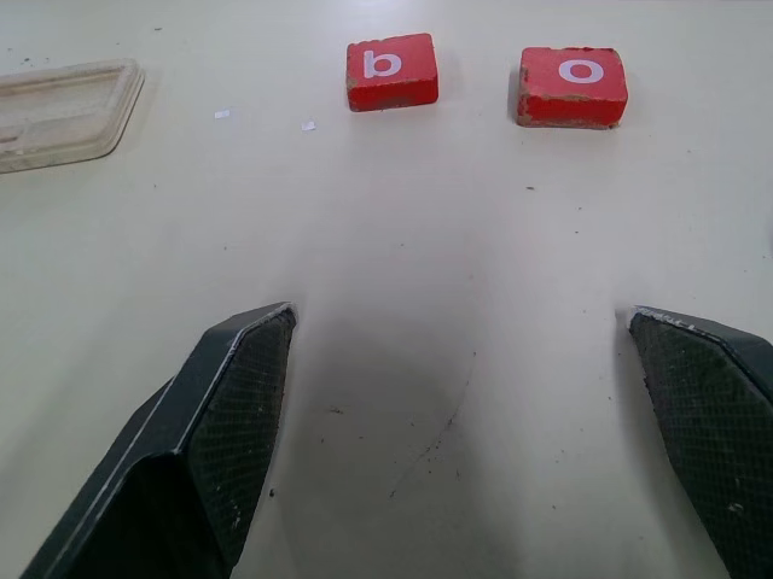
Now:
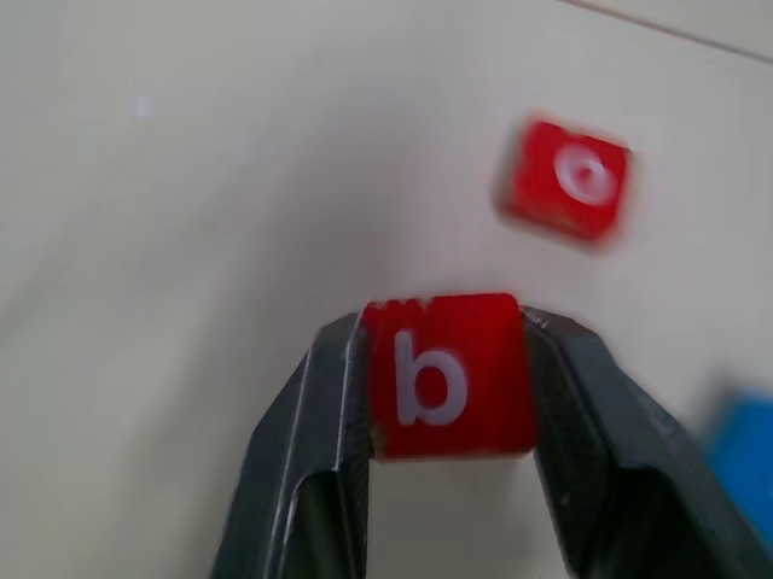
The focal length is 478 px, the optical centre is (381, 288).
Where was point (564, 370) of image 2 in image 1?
on the gripper
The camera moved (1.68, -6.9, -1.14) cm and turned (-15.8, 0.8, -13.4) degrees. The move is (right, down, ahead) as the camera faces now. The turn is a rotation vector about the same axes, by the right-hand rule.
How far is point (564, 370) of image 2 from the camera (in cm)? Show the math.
In image 1: it moves with the camera, so can't triangulate
Depth by eye ≈ 7.0 cm
